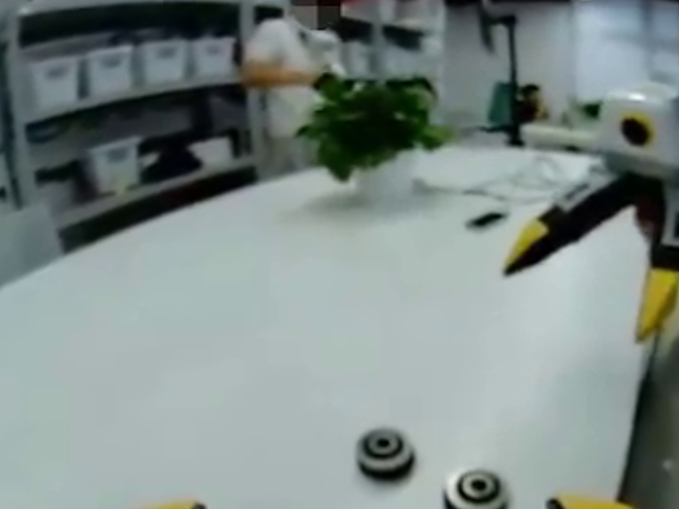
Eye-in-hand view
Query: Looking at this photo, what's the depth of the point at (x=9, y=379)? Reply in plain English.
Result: Estimated at 43.3 centimetres.
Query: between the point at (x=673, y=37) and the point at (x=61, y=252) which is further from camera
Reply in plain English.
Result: Probably the point at (x=673, y=37).
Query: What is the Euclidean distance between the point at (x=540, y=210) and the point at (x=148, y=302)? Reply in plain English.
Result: Close to 81.6 centimetres.
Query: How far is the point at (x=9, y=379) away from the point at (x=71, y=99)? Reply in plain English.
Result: I'd say 184.9 centimetres.
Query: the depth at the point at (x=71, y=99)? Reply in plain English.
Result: About 174.0 centimetres.
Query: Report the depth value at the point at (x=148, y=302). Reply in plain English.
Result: 61.2 centimetres or so.
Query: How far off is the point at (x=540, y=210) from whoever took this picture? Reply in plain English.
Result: Somewhere near 88.8 centimetres.
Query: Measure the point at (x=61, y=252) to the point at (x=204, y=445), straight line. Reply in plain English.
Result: Estimated: 108.6 centimetres.
